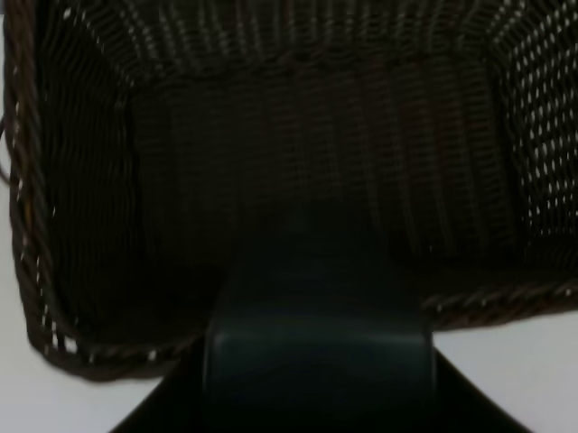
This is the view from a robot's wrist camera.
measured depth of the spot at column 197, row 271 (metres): 0.337
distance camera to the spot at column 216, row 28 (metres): 0.325
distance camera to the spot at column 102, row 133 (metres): 0.303
